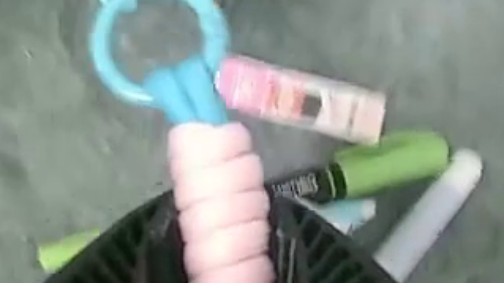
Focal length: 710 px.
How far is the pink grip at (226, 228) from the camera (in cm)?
12.4
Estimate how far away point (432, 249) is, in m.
0.253
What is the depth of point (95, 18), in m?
0.234
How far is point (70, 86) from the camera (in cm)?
23.0
